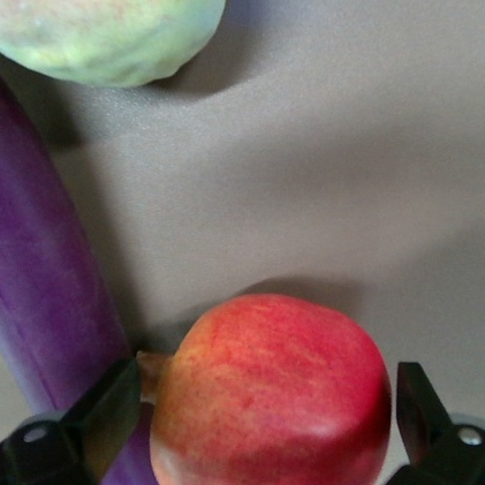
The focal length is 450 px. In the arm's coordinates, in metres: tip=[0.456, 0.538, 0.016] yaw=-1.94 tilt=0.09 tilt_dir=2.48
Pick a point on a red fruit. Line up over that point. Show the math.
Red fruit: pixel (275, 393)
Spot straight below the gripper: (271, 372)
Error right in the image ≈ 0.005 m
Error up in the image ≈ 0.018 m (as if seen from straight overhead; perspective puts the point's pixel below the landing spot)
Image right, in the arm's axes = (cos(yaw), sin(yaw)) = (cos(-1.94), sin(-1.94)) = (-0.361, -0.933)
Image up, in the arm's axes = (-sin(yaw), cos(yaw)) = (0.933, -0.361)
Move = error right × image right + error up × image up = 0.005 × (-0.361, -0.933) + 0.018 × (0.933, -0.361) = (0.015, -0.011) m
Target = tip + move = (0.456, 0.538) + (0.015, -0.011) = (0.471, 0.527) m
Distance to move = √(0.015² + (-0.011)²) = 0.019 m
Lined up to begin with (within 0.02 m)? 0.019 < 0.02, so yes
